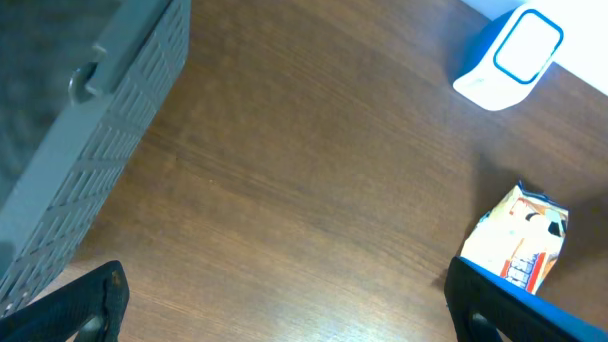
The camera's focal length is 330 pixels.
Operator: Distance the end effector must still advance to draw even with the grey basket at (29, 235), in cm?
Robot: 4.6
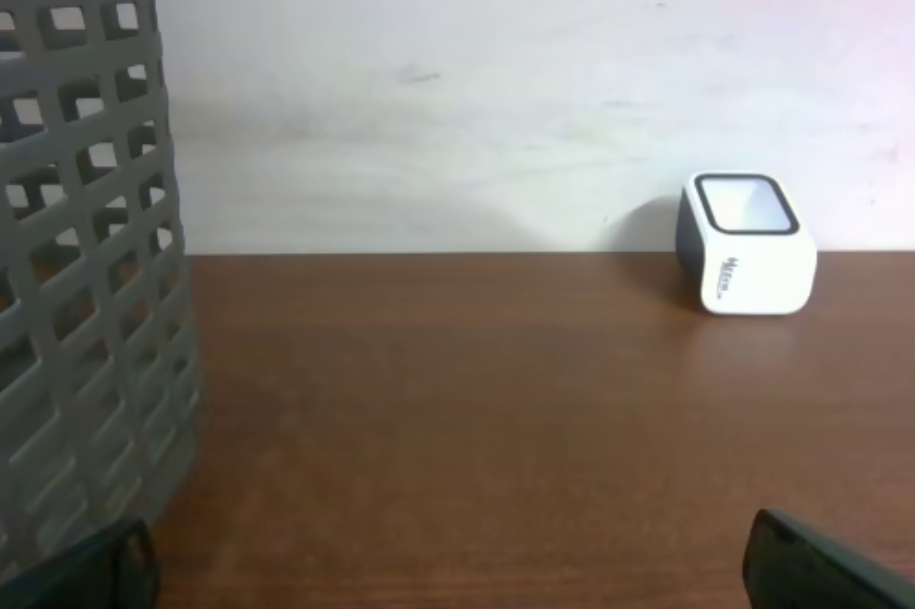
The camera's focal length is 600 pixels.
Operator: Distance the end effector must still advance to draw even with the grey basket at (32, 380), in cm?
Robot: 10.0
